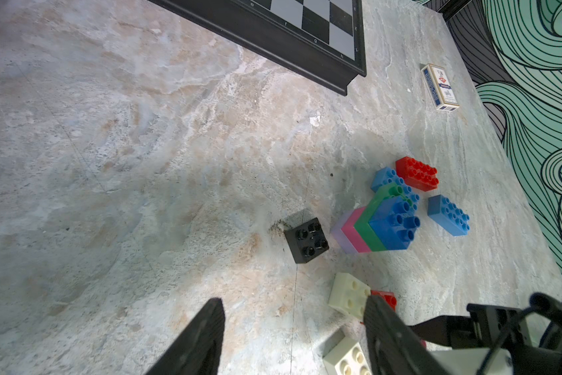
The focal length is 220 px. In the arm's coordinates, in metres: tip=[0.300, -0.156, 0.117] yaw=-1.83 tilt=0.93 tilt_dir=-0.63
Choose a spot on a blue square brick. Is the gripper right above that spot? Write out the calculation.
Blue square brick: at (449, 216)
Spot straight below the gripper: (236, 290)
Error right in the image ≈ 0.300 m
Error up in the image ≈ 0.085 m
Image right, in the arm's axes = (cos(yaw), sin(yaw)) = (cos(-1.83), sin(-1.83)) = (-0.256, -0.967)
Image up, in the arm's axes = (-sin(yaw), cos(yaw)) = (0.967, -0.256)
Move = error right × image right + error up × image up = 0.300 × (-0.256, -0.967) + 0.085 × (0.967, -0.256) = (0.005, -0.312) m
New position = tip + move = (0.300, -0.156) + (0.005, -0.312) = (0.305, -0.468) m
Length of the move = √(0.005² + (-0.312)²) = 0.312 m
Lined up (within 0.02 m)? 0.312 ≥ 0.02, so no
